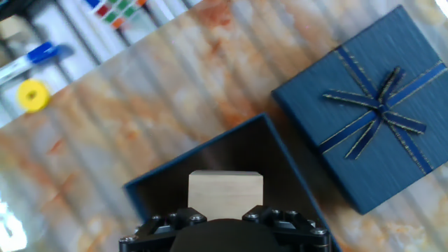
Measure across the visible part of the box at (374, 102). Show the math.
Actual span ~ 14.8 cm
Edges: (337, 48), (423, 175)
Span in the image = sqrt((423 - 337)**2 + (175 - 48)**2) = 153 px
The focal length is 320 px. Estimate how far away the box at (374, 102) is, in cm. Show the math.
Distance from the camera = focal length * actual span / span in the image = 320 * 14.8 / 153 = 31.0 cm
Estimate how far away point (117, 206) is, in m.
0.355
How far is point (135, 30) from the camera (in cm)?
35.2
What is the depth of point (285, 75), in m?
0.344
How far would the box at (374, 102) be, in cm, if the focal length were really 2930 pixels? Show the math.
Distance from the camera = focal length * actual span / span in the image = 2930 * 14.8 / 153 = 283.4 cm
